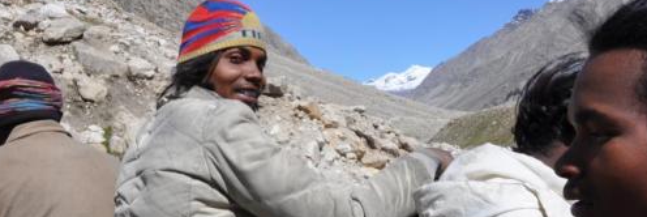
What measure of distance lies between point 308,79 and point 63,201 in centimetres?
6996

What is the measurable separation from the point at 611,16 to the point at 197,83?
1.94 metres

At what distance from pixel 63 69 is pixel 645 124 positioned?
1199cm

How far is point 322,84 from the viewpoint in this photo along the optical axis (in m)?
73.8

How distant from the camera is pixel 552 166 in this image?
2.47 metres

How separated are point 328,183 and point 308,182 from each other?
0.36 feet

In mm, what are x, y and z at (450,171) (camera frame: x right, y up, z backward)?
(384, -191, -2556)

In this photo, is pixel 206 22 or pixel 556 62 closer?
pixel 556 62

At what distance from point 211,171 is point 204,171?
25 millimetres

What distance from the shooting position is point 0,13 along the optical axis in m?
14.3

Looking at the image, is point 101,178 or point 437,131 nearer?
point 101,178

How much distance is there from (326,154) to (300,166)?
32.4ft

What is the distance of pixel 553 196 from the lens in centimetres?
234

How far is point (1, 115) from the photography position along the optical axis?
11.5 ft

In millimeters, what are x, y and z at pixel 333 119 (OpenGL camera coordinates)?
(162, -184, -14032)

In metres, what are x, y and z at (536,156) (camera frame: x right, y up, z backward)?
(0.64, -0.14, -2.55)

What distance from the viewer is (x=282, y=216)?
2.78 m

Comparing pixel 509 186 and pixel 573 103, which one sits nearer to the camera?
pixel 573 103

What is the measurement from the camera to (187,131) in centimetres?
284

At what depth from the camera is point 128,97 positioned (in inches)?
495

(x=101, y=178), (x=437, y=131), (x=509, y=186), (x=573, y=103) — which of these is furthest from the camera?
(x=437, y=131)

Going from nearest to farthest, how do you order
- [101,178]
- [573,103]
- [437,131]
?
[573,103], [101,178], [437,131]

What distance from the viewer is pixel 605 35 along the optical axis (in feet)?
5.38
